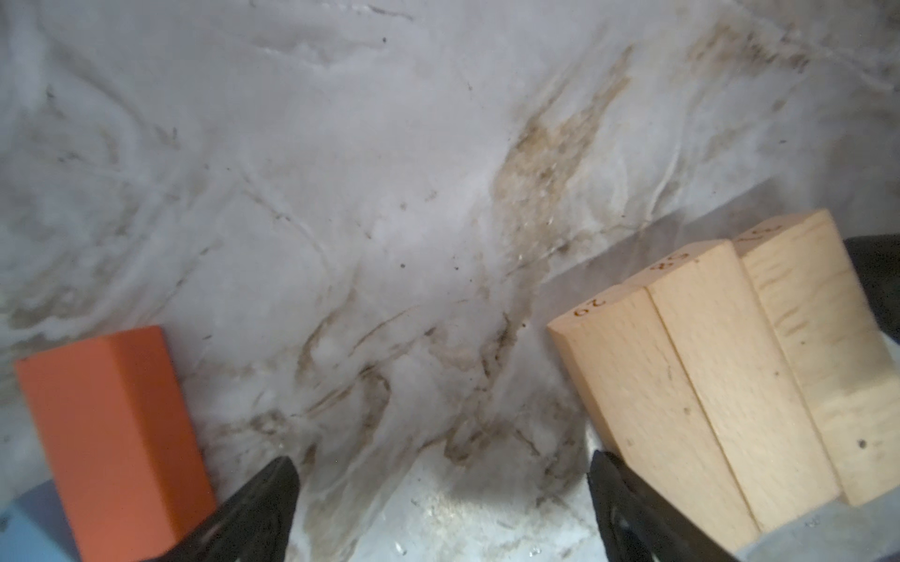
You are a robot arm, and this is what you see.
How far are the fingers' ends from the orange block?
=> 9.6cm.
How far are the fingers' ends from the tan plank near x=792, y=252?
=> 11.0cm.
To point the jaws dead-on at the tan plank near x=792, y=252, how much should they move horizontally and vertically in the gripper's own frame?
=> Right 9.1cm / up 6.0cm.
